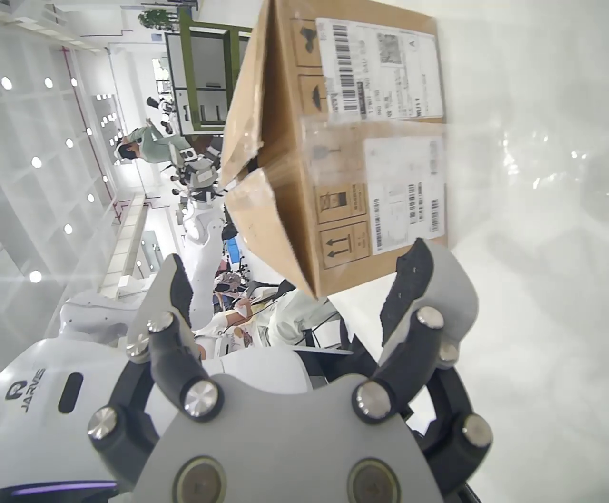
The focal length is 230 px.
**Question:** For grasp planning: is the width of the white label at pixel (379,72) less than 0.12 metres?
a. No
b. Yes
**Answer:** b

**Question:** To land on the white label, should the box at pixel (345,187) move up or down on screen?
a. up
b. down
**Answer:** a

